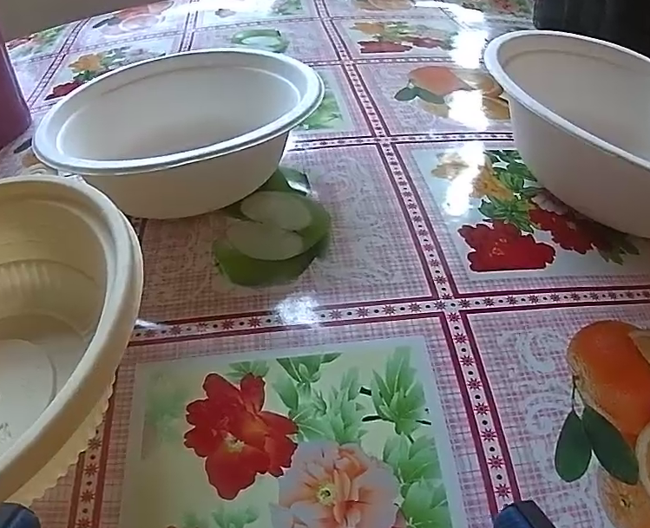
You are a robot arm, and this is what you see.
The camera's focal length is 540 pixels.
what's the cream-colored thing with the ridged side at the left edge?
It's a bowl, partly cut off by the edge of the photo.
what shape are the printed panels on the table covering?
They're four-sided, like squares or rectangles in a grid.
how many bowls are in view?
Three bowls.
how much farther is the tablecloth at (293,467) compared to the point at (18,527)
approximately 6.5 cm
